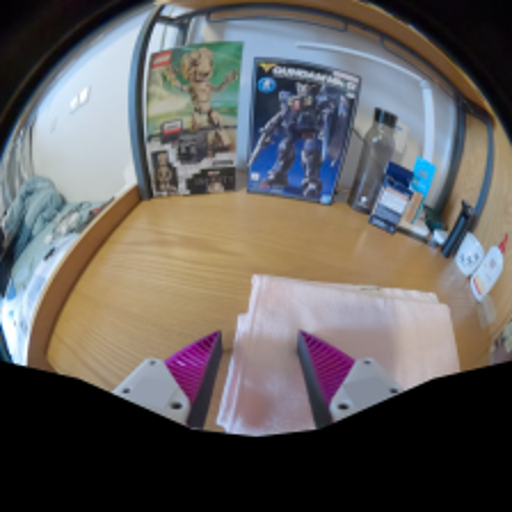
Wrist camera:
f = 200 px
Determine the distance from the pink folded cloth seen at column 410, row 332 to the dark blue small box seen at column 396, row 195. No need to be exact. 10 inches
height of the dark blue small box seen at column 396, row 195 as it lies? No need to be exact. 5 inches
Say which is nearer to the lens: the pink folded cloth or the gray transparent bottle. The pink folded cloth
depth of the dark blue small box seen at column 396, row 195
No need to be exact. 12 inches
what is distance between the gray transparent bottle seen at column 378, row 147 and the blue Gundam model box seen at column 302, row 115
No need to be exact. 7 inches
